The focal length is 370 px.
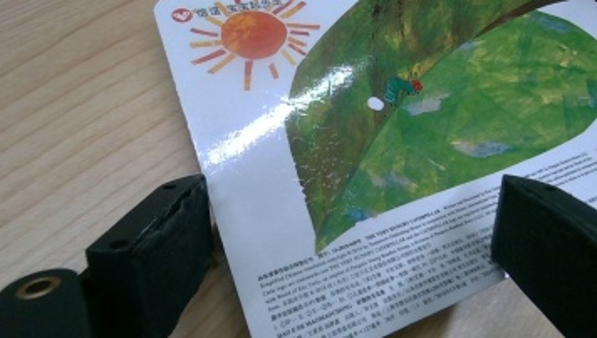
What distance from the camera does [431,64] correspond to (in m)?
0.121

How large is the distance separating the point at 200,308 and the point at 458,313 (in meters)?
0.072

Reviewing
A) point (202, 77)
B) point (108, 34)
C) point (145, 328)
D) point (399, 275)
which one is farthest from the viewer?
point (108, 34)

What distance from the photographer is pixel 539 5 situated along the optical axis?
0.146 m

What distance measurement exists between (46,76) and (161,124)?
0.043m

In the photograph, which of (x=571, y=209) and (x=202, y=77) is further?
(x=202, y=77)

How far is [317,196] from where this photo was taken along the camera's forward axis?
0.096 metres

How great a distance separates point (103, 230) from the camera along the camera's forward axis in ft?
0.340

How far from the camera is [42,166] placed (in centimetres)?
11.0

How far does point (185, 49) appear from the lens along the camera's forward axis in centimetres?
12.3

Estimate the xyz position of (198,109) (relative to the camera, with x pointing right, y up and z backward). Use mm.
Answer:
(-29, 17, -106)

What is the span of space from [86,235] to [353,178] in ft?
0.246

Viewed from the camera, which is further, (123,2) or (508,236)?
(123,2)

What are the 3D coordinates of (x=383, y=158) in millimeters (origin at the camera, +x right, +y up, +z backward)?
(24, 3, -102)

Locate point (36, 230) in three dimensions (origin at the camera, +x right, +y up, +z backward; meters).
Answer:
(-0.071, -0.017, -0.102)

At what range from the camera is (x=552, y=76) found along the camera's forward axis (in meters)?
0.126

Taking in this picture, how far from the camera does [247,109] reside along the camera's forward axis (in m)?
0.107

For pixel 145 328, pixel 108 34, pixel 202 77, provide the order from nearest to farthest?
pixel 145 328
pixel 202 77
pixel 108 34

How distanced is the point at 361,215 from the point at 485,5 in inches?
4.29

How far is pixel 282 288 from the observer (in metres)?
0.086

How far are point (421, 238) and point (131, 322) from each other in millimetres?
68

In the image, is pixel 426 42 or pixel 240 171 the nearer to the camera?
pixel 240 171
